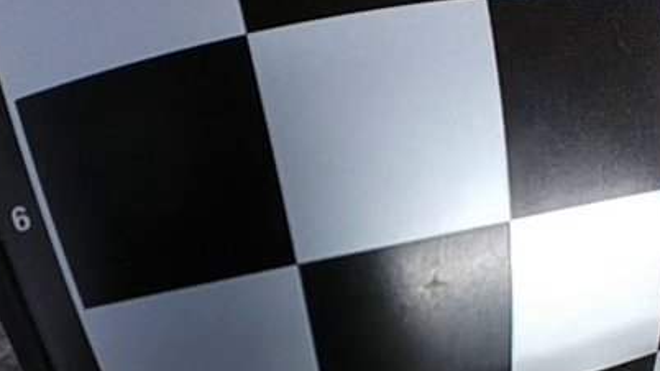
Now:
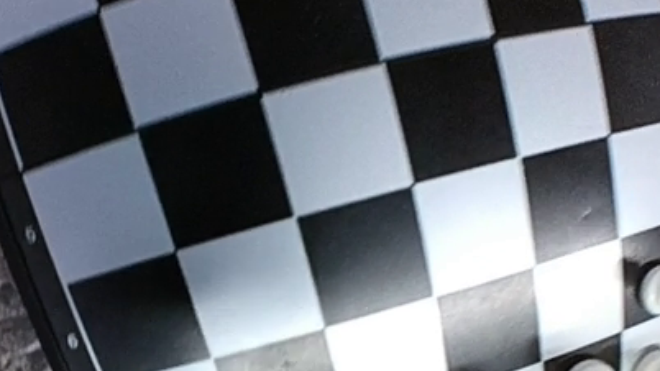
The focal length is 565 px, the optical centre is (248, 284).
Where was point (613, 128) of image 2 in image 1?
out of view
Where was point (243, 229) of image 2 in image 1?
[389, 2]
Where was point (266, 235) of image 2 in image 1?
[431, 22]
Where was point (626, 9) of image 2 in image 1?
out of view
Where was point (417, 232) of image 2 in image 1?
out of view
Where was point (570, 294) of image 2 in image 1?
out of view
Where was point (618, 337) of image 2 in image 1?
out of view
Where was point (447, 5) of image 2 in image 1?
out of view
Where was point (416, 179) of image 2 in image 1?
out of view
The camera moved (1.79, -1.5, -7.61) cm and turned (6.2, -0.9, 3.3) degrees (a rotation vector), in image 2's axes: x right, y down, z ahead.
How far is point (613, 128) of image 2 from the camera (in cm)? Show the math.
Match in image 1: out of view, so can't triangulate
Depth by eye ≈ 13.4 cm
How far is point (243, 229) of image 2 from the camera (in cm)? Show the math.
Match in image 1: (389, 2)
Lens distortion: too large to triangulate
Depth by eye ≈ 14.2 cm
